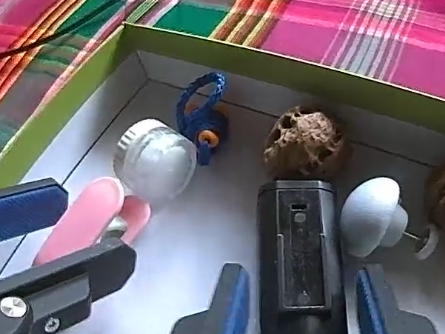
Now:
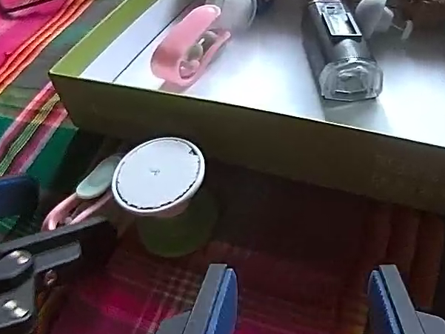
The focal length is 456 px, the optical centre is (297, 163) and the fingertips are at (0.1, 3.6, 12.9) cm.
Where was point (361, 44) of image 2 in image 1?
[331, 325]
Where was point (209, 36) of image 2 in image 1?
[112, 229]
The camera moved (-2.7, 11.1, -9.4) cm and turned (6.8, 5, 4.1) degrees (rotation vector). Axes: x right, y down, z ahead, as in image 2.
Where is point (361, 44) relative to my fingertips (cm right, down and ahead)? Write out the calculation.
In image 1: (331, 325)
Lens distortion: small
With the camera's turn undone = (331, 325) rotated by (-6.8, -5, -4.1) degrees = (306, 387)
Disparity in y = 387 − 44 = 343 px
Pixels from centre = 387 − 163 = 224 px
Depth = (focal length × move down − pixels from centre × move ahead) / disparity = (456 × 11.1 − 224 × (-9.4)) / 343 = (5061.6 − (-2105.6)) / 343 = 7167.2 / 343 = 20.9 cm
Right of the camera ≈ 3.0 cm
Down from the camera ≈ -5.6 cm
Offset = (right, down, depth) − fingertips = (3.0, -5.6, 20.9) − (0.1, 3.6, 12.9) = (2.9, -9.2, 8.0) cm
Between the fingers? no
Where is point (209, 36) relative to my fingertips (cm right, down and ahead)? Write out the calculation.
In image 1: (112, 229)
Lens distortion: large, but it has little effect on this depth
With the camera's turn undone = (112, 229) rotated by (-6.8, -5, -4.1) degrees = (66, 305)
Disparity in y = 305 − 36 = 269 px
Pixels from centre = 305 − 163 = 142 px
Depth = (focal length × move down − pixels from centre × move ahead) / disparity = (456 × 11.1 − 142 × (-9.4)) / 269 = (5061.6 − (-1334.8)) / 269 = 6396.4 / 269 = 23.8 cm
Right of the camera ≈ -4.8 cm
Down from the camera ≈ -6.9 cm
Offset = (right, down, depth) − fingertips = (-4.8, -6.9, 23.8) − (0.1, 3.6, 12.9) = (-4.9, -10.5, 10.9) cm
Between the fingers? no
